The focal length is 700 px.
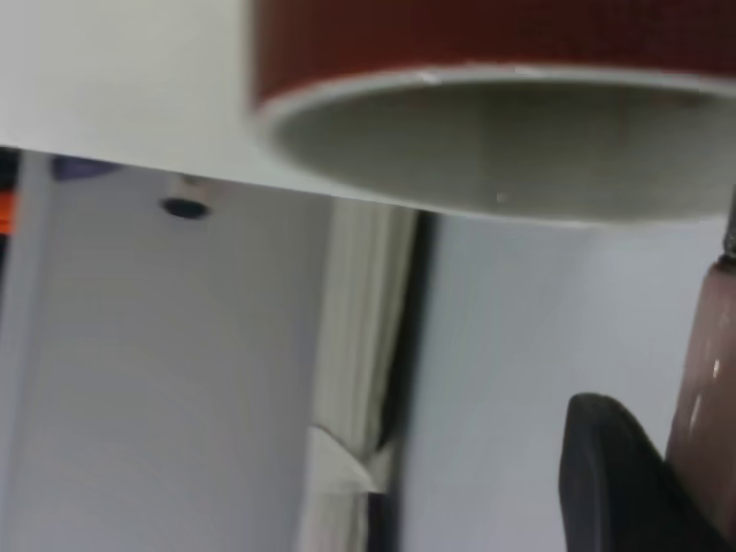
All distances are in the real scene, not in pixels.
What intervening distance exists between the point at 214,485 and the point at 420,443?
49.3cm

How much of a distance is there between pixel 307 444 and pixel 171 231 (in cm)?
51.8

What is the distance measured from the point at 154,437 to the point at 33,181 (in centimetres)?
53.8

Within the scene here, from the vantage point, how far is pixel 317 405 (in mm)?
1285

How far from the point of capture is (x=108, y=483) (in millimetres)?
1375

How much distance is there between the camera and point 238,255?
1440mm

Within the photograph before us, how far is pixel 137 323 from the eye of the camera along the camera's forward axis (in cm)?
139.0

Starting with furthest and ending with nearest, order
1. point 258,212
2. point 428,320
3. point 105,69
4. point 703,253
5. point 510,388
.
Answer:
1. point 258,212
2. point 428,320
3. point 510,388
4. point 703,253
5. point 105,69

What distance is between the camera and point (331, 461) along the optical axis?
4.161 ft

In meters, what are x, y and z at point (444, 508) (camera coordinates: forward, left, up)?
(1.025, -0.099, -0.326)

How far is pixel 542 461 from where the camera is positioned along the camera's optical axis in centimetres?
75.0

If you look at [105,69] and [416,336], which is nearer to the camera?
[105,69]

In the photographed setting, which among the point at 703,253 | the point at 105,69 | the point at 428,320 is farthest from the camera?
the point at 428,320

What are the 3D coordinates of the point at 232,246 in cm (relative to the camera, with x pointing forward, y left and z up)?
(143.8, 29.2, 7.7)

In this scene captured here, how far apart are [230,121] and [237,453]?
1.07 m

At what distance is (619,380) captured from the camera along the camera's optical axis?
0.62 meters

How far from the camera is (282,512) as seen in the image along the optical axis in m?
1.46

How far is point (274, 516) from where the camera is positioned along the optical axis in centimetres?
145.6

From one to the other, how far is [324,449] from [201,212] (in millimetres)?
530

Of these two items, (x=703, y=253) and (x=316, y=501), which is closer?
(x=703, y=253)

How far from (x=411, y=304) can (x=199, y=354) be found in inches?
17.68

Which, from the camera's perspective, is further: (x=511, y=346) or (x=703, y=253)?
(x=511, y=346)

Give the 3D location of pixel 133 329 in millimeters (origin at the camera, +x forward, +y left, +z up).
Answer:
(1388, 474, -89)
